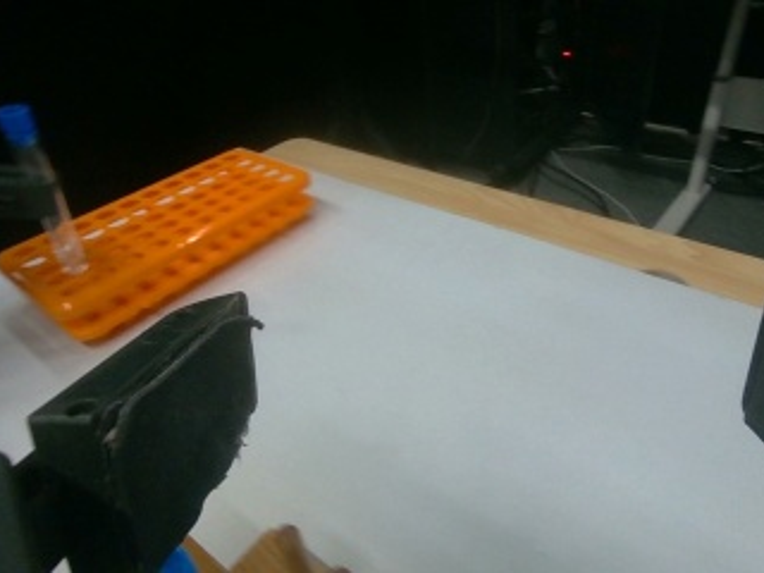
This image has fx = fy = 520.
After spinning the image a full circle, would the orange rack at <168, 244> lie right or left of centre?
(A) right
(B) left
B

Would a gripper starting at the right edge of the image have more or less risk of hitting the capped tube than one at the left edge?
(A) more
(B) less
B

